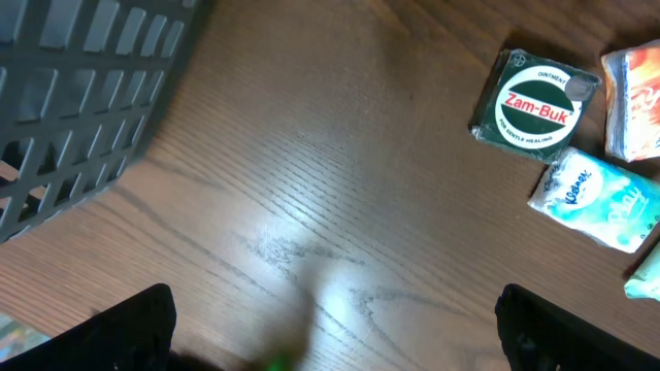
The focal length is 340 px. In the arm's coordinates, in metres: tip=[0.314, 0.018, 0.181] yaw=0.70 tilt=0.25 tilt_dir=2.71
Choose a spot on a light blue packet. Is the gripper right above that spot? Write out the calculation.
Light blue packet: at (596, 197)
Where the gripper would land: (356, 173)
Error right in the picture ≈ 0.171 m
Error up in the picture ≈ -0.005 m
Picture right, in the arm's axes = (cos(yaw), sin(yaw)) = (cos(0.70), sin(0.70)) = (0.765, 0.644)
Picture up, in the arm's axes = (-sin(yaw), cos(yaw)) = (-0.644, 0.765)
Move = error right × picture right + error up × picture up = 0.171 × (0.765, 0.644) + (-0.005) × (-0.644, 0.765) = (0.134, 0.106) m
New position = tip + move = (0.314, 0.018) + (0.134, 0.106) = (0.448, 0.124) m
Distance to move = √(0.134² + 0.106²) = 0.171 m
Lined up (within 0.02 m)? 0.171 ≥ 0.02, so no
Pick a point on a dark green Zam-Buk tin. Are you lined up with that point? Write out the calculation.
Dark green Zam-Buk tin: at (539, 96)
Where the gripper would land: (356, 173)
Error right in the picture ≈ 0.125 m
Error up in the picture ≈ 0.063 m
Picture right, in the arm's axes = (cos(yaw), sin(yaw)) = (cos(0.70), sin(0.70)) = (0.765, 0.644)
Picture up, in the arm's axes = (-sin(yaw), cos(yaw)) = (-0.644, 0.765)
Move = error right × picture right + error up × picture up = 0.125 × (0.765, 0.644) + 0.063 × (-0.644, 0.765) = (0.055, 0.129) m
New position = tip + move = (0.314, 0.018) + (0.055, 0.129) = (0.369, 0.147) m
Distance to move = √(0.055² + 0.129²) = 0.140 m
Lined up (within 0.02 m)? 0.140 ≥ 0.02, so no
